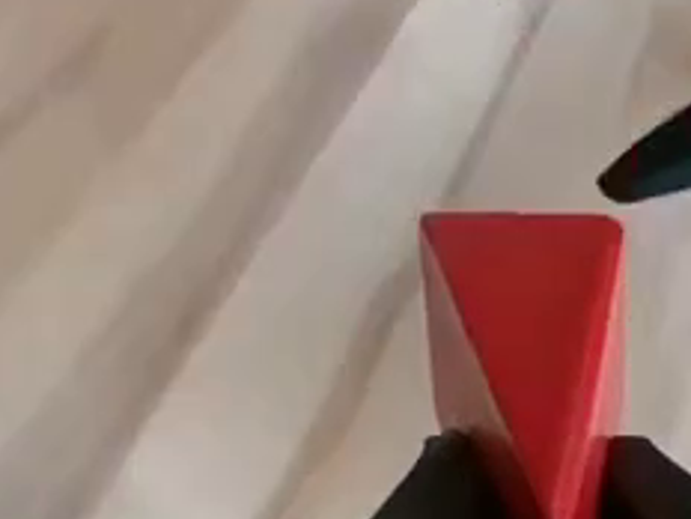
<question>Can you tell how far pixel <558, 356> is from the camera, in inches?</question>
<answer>3.7</answer>
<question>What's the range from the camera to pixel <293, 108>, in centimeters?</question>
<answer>31.5</answer>
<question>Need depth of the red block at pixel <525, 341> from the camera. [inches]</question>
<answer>3.8</answer>
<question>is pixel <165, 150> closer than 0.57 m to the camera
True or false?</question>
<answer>true</answer>
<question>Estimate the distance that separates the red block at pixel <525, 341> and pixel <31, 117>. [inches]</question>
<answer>8.2</answer>
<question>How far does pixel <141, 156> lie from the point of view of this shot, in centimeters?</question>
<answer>28.1</answer>
